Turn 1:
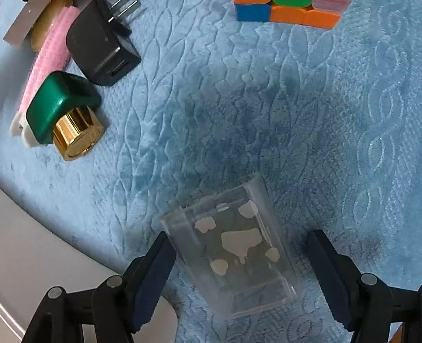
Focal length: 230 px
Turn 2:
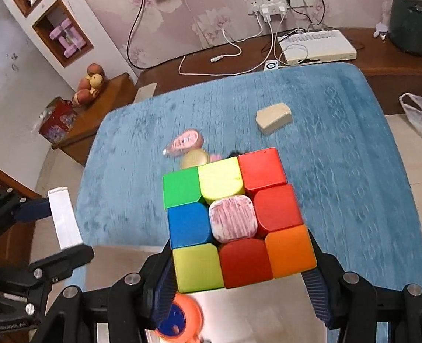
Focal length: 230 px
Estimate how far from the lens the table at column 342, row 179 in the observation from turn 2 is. 285 mm
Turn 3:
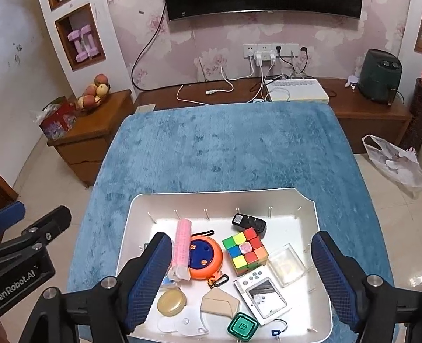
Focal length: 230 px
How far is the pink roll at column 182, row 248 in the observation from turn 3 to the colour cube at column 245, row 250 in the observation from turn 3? 99 mm
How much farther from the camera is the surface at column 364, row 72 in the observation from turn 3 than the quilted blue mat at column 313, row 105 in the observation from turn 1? 931 mm
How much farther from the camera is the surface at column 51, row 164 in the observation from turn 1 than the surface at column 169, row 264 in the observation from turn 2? 46 mm
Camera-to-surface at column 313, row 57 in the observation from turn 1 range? 93 mm
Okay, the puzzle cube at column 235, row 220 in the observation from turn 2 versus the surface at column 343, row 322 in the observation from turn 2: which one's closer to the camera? the surface at column 343, row 322 in the observation from turn 2
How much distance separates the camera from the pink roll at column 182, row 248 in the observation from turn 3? 346 mm
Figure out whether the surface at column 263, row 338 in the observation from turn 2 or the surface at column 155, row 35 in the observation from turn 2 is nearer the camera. the surface at column 263, row 338 in the observation from turn 2
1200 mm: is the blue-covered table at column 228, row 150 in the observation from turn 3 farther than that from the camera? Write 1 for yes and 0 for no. 0
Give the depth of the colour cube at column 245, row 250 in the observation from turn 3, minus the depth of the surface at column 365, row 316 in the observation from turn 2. 282 mm
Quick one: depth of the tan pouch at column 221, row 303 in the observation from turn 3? 311 mm
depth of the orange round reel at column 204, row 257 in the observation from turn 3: 354 mm
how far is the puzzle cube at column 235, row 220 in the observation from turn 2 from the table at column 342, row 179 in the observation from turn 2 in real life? 266 mm
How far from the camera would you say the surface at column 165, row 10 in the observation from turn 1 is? 106 mm
